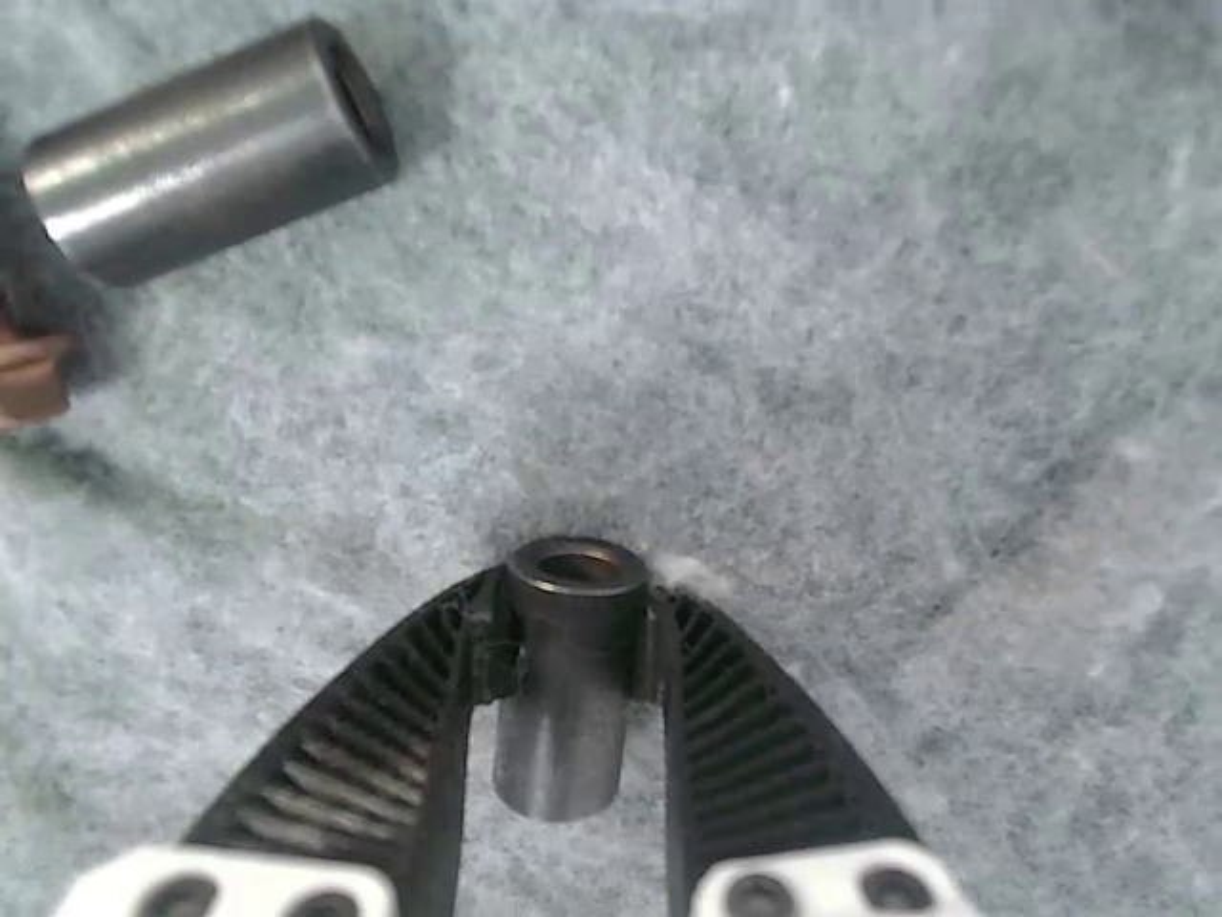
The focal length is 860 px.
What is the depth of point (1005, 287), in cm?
11.2
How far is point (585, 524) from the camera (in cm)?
12.2
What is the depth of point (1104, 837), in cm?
13.8
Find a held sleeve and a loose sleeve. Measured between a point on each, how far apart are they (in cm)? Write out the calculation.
Held sleeve: pixel (566, 707), depth: about 11.2 cm
Loose sleeve: pixel (199, 153), depth: about 9.0 cm
Difference in the image plane: about 7.4 cm
Depth difference = 11.2 - 9.0 = 2.2 cm
Total distance = sqrt(difference in the image plane^2 + depth difference^2) = sqrt(7.4^2 + 2.2^2) = 7.7 cm
